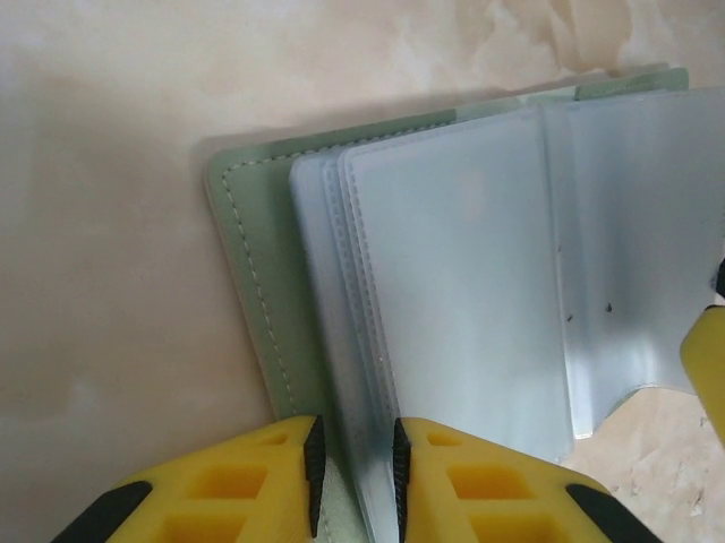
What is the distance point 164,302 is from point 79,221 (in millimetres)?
19

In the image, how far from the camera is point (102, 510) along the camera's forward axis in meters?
0.057

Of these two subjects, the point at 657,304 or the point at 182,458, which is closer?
the point at 182,458

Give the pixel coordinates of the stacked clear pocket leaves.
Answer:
[453,284]

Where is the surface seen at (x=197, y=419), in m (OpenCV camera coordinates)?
(-0.030, 0.027, 0.084)

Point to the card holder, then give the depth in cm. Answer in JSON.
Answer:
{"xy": [255, 284], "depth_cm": 8.5}

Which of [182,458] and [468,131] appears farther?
[468,131]

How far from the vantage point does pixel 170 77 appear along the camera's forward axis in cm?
7.4

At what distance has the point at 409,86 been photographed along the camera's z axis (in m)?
0.098

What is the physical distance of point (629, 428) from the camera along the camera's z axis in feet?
0.540

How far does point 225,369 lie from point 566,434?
4.23 inches

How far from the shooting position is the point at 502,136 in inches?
4.14

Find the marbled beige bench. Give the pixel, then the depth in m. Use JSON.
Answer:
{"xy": [103, 226], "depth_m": 0.072}

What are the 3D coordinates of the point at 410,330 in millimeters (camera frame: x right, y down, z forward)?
(12, 12, 96)

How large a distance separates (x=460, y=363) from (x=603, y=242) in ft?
0.198

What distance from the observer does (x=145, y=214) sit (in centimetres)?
7.5

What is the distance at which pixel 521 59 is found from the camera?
115 millimetres

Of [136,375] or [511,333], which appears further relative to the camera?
[511,333]

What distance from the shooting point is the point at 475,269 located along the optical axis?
0.105 m

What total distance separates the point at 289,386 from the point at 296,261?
0.083 feet
